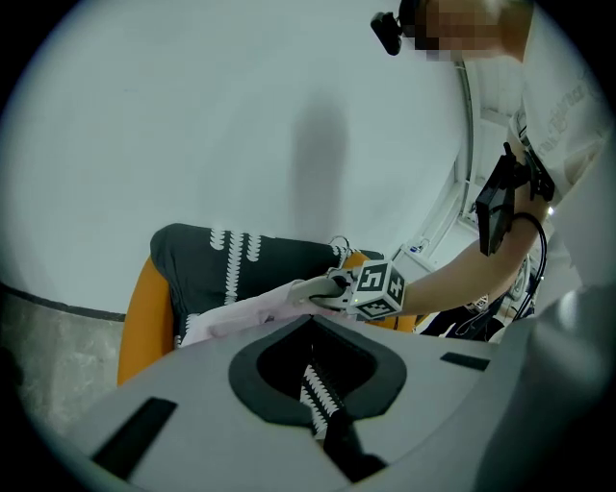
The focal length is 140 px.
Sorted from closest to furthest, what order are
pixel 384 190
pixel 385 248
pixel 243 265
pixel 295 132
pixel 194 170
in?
pixel 194 170
pixel 295 132
pixel 243 265
pixel 384 190
pixel 385 248

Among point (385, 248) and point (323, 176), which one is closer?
point (323, 176)

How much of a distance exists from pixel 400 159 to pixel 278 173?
0.744 metres

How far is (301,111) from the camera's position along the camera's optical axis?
14.30 inches

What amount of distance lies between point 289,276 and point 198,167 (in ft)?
1.672

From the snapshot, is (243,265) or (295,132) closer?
(295,132)

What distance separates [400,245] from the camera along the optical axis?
1.435m

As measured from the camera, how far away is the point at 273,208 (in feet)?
1.692

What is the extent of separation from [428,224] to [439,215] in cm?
29.5

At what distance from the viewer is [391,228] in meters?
1.084

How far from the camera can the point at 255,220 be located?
505mm

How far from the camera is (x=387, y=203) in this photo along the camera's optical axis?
0.866m

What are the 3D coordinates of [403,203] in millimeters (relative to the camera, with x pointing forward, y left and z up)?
(979, -733, 322)

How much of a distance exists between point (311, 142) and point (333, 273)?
43.7 centimetres

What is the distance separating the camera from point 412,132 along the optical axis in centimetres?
61.8

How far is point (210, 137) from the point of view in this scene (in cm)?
29.4

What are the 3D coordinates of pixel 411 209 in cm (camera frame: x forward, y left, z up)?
(111.7, -91.5, 31.3)
